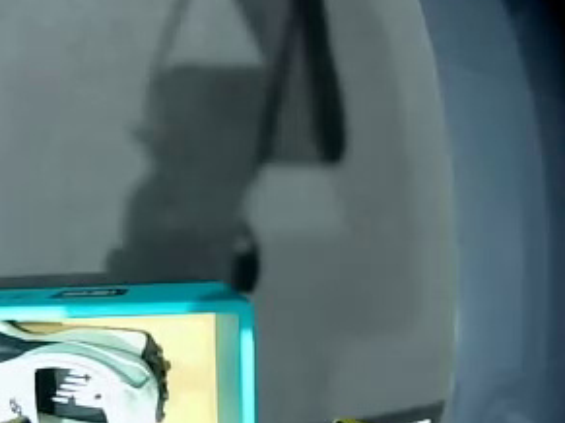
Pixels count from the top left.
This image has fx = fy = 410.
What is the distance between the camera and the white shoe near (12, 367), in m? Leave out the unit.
0.234

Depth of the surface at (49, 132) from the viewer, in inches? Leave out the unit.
13.5

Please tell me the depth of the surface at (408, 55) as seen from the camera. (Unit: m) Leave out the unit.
0.458

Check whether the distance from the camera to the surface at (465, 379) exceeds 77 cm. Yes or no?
No

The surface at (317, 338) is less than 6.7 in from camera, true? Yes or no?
No

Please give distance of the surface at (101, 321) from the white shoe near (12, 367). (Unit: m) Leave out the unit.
0.109

